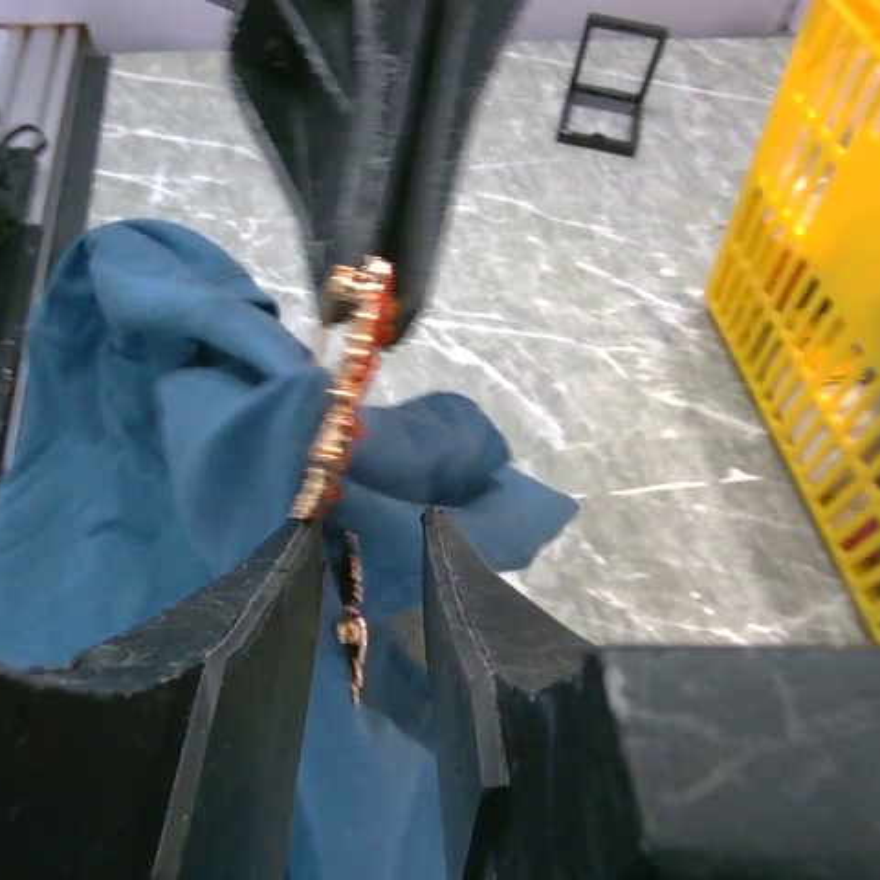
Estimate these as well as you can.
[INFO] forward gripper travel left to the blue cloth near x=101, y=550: 11.8 cm
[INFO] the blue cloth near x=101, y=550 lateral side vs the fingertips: left
